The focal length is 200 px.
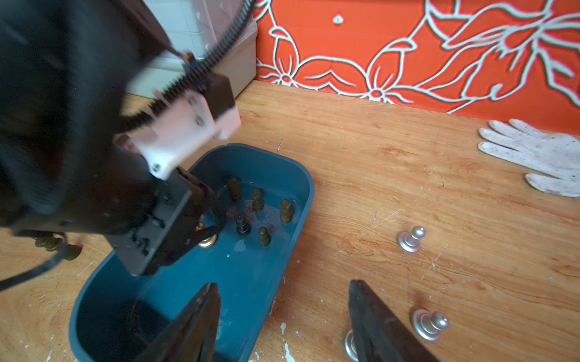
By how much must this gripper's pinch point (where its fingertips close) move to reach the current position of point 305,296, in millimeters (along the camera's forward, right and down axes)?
(137, 25, 78)

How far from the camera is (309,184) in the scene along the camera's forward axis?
251 mm

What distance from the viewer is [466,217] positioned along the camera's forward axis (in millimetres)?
285

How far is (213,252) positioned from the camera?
0.874 ft

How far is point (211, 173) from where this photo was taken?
1.000 ft

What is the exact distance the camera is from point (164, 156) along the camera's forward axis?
151mm

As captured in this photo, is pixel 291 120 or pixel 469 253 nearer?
pixel 469 253

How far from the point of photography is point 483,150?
0.357m

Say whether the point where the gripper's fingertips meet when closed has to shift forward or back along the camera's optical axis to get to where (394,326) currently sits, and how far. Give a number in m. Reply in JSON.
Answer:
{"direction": "back", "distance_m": 0.029}

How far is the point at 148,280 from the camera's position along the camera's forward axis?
240 millimetres

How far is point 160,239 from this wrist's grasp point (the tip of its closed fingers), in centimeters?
9.7

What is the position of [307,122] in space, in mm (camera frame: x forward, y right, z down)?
(439, 52, -109)

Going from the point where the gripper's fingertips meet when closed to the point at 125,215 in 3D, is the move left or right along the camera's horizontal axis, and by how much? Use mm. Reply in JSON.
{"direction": "left", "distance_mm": 103}

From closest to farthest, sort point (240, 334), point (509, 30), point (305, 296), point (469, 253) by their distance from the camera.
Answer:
1. point (240, 334)
2. point (305, 296)
3. point (469, 253)
4. point (509, 30)

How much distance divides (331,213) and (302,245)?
63 mm

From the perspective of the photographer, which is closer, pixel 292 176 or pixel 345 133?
pixel 292 176

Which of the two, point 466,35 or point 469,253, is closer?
point 469,253

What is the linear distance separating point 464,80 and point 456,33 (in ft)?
0.293

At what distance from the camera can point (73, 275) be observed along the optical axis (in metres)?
0.260

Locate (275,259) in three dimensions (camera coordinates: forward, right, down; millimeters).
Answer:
(257, -11, 99)

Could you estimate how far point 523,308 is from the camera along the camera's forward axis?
21.7cm

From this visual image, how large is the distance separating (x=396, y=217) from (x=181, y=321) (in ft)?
0.967

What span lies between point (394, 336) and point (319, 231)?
0.724 feet

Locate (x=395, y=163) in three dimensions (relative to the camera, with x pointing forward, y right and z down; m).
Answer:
(0.354, 0.195, -0.022)

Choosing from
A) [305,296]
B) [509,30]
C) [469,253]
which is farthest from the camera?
[509,30]

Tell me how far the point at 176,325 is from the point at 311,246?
0.217 meters

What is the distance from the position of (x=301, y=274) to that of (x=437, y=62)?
0.467 meters
